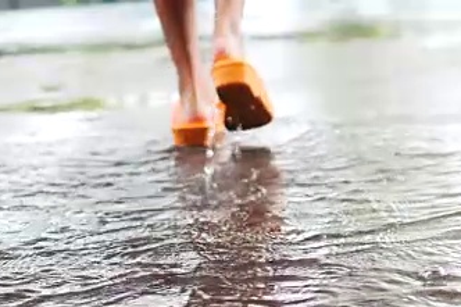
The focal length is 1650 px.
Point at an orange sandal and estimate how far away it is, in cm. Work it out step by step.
Location: (240, 93)
Edge pixels: (221, 54), (258, 127)
Size in the image = sqrt((258 - 221)**2 + (127 - 54)**2) = 82 px
Physical size ~ 16.0 cm
Depth = focal length * physical size / size in the image = 1650 * 16.0 / 82 = 322.0 cm
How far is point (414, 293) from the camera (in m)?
2.316
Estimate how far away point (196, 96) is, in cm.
336.0
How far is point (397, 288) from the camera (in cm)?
233.6
